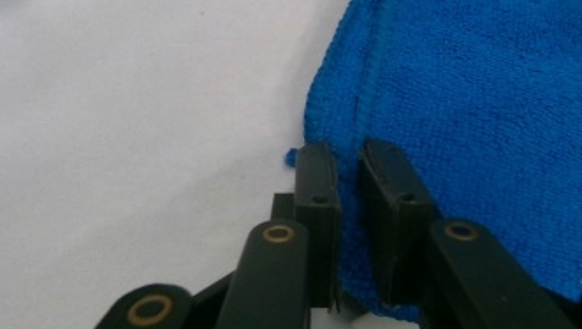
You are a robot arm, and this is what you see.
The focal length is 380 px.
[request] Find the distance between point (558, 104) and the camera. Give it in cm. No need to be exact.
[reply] Roughly 11 cm from the viewpoint.
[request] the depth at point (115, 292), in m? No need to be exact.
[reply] 0.10 m or so.
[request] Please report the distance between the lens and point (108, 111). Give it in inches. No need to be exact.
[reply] Close to 5 in.
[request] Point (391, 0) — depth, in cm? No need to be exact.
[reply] Point (391, 0) sits about 12 cm away.
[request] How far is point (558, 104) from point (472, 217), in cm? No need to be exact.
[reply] I get 5 cm.
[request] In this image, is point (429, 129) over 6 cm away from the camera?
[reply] Yes.
